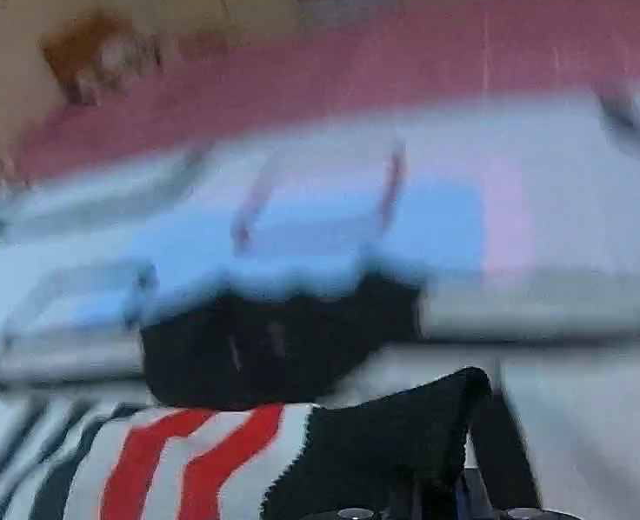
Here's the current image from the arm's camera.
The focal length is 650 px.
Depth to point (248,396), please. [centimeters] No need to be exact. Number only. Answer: 29
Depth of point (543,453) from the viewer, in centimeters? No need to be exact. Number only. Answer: 21
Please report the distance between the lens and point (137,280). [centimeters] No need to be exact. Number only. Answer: 41
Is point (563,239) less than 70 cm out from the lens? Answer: yes
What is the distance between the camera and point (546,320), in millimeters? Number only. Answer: 267
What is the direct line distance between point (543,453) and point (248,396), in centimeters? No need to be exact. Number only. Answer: 14
